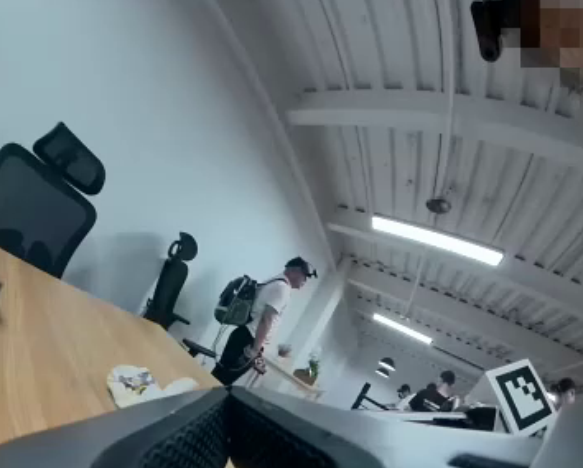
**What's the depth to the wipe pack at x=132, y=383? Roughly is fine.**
Depth: 11 inches.

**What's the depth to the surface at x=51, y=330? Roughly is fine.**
Depth: 11 inches.

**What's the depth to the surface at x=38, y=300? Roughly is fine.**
Depth: 13 inches.

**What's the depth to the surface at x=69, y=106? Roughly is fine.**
Depth: 36 inches.

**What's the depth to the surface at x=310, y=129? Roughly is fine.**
Depth: 106 inches.

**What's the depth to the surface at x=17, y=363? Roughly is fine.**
Depth: 6 inches.

